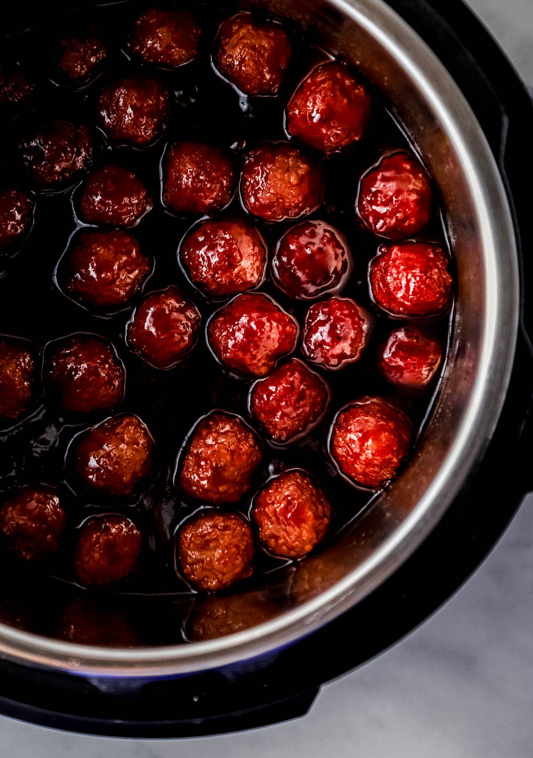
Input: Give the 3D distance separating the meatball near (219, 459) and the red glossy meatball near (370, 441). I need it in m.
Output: approximately 0.047 meters
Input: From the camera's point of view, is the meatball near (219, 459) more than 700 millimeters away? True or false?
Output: false
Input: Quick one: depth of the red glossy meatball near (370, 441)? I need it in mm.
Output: approximately 322 millimeters
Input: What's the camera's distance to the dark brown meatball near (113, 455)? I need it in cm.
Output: approximately 32.7 centimeters
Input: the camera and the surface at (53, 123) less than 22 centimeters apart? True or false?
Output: false
